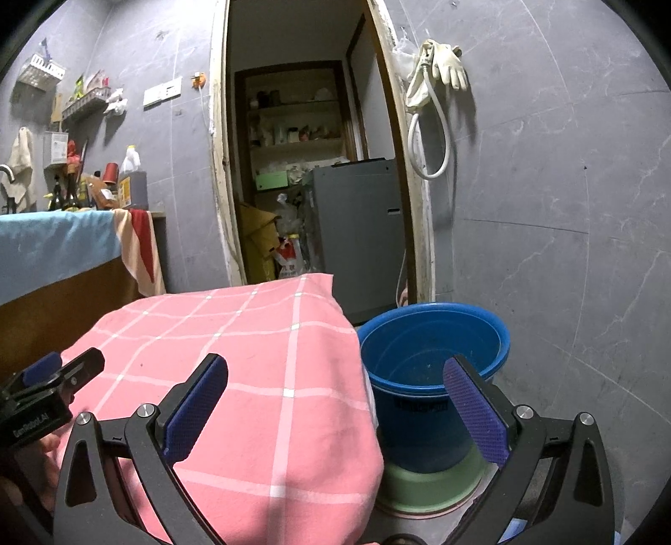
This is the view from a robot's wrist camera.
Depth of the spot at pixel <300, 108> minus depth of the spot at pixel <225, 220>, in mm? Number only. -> 1077
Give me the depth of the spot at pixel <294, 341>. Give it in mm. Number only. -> 275
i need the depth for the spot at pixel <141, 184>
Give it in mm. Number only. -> 609
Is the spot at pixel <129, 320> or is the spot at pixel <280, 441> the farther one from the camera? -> spot at pixel <129, 320>
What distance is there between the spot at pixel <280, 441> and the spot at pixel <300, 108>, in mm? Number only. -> 2347
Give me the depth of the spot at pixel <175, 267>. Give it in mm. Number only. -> 809
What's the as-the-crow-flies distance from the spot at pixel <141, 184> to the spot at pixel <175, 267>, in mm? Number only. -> 328
